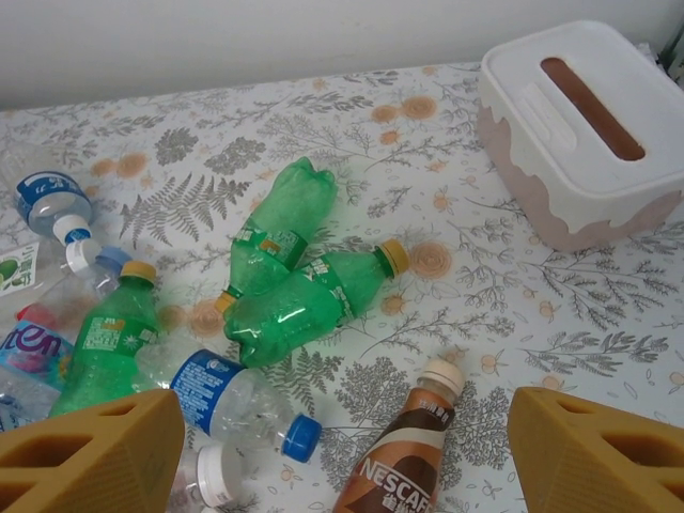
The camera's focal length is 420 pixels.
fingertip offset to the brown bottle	3.2 cm to the right, 16.7 cm down, 10.3 cm forward
